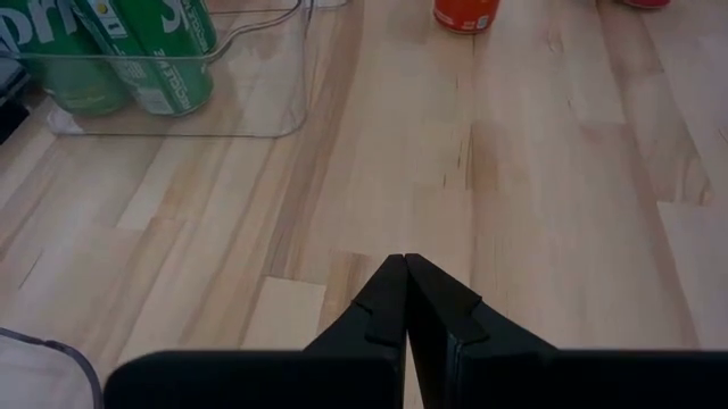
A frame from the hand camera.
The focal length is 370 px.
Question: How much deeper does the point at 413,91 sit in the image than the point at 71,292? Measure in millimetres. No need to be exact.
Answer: Approx. 100 millimetres.

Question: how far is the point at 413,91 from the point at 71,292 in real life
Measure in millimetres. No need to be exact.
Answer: Approx. 305 millimetres.

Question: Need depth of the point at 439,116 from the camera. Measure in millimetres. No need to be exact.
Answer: Approx. 323 millimetres.

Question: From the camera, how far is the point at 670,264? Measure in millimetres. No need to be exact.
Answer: Approx. 251 millimetres.

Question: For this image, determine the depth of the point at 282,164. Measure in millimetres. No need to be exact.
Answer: Approx. 295 millimetres.

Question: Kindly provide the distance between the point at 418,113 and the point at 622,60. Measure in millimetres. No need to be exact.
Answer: Approx. 224 millimetres.

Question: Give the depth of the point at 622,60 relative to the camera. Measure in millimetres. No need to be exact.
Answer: Approx. 364 millimetres.

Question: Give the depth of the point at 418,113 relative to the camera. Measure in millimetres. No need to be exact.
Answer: Approx. 325 millimetres.

